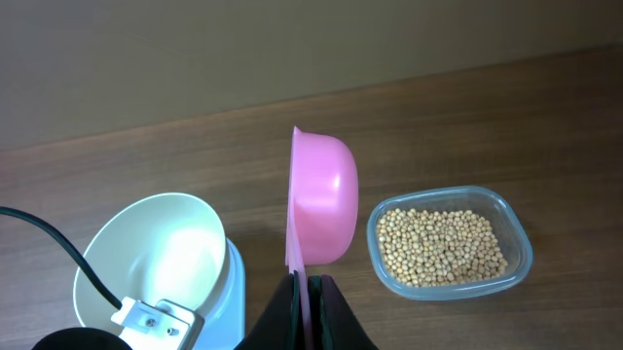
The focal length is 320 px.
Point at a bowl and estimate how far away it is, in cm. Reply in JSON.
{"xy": [474, 198], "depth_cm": 37.0}
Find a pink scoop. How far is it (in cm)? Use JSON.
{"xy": [323, 197], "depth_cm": 10.4}
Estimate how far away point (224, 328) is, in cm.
36.3
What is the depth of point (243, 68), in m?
0.549
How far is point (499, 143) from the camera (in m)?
0.488
